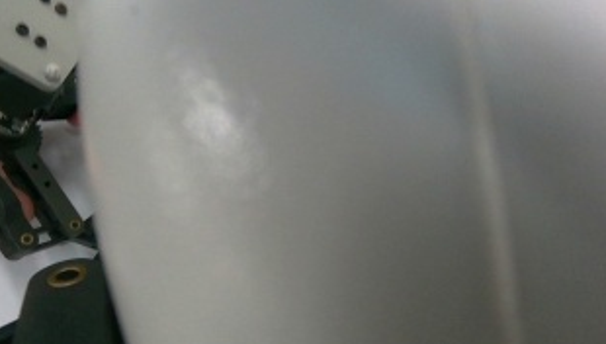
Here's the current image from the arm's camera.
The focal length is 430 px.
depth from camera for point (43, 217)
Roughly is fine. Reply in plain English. Seen from the camera, point (43, 217) lies at a depth of 0.20 meters.
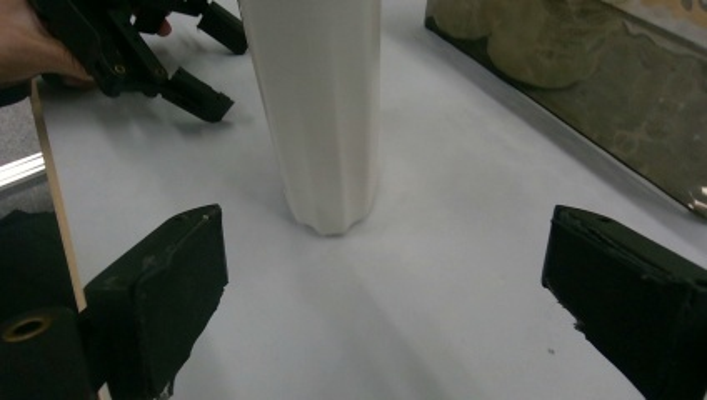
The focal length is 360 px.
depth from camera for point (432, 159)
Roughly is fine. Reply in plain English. Seen from the camera, point (432, 159) lies at a depth of 0.23 meters.
